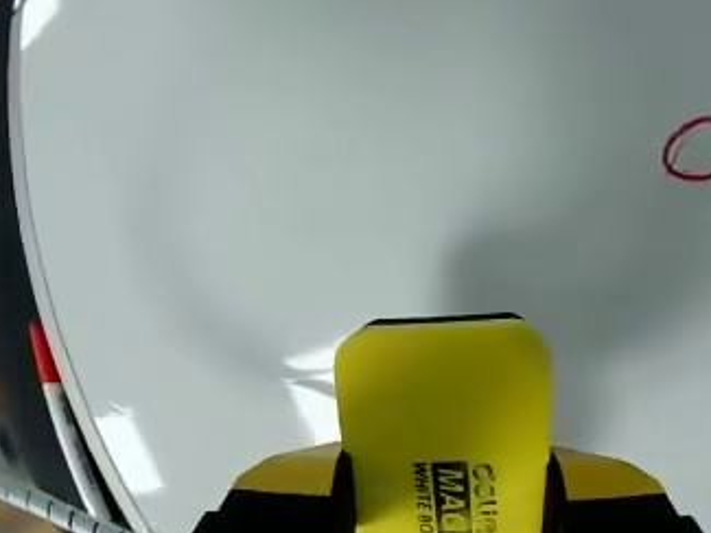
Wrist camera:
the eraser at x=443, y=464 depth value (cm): 9.1
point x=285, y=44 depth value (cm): 18.9
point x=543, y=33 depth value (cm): 15.7
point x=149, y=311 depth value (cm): 21.6
